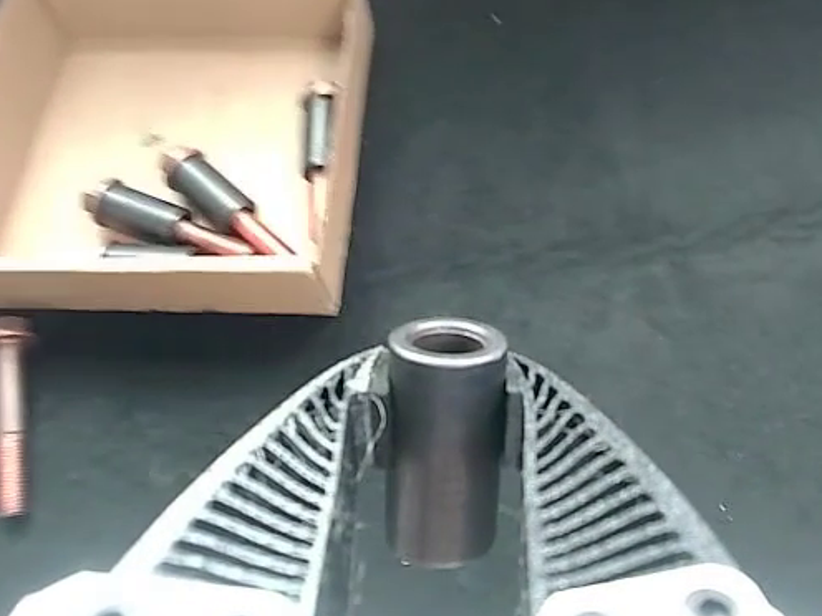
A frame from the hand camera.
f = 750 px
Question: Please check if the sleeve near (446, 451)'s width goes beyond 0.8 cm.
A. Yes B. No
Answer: A.

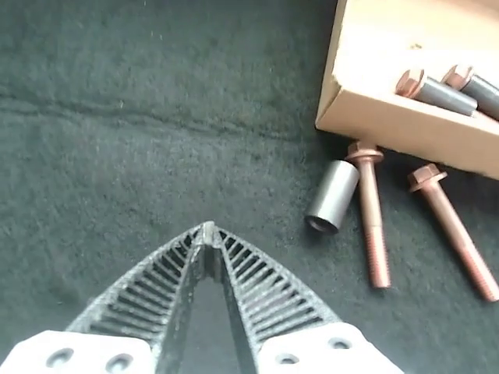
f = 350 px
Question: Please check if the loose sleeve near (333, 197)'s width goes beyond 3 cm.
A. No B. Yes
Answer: A.

